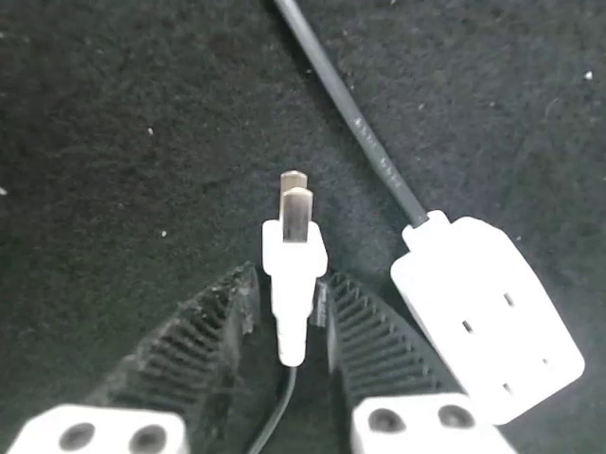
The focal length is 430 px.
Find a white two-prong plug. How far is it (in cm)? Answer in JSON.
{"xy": [294, 248], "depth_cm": 10.3}
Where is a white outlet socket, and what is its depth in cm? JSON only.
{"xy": [489, 320], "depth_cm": 10.5}
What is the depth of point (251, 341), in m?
0.125
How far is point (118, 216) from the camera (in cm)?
11.4
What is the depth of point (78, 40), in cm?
10.2
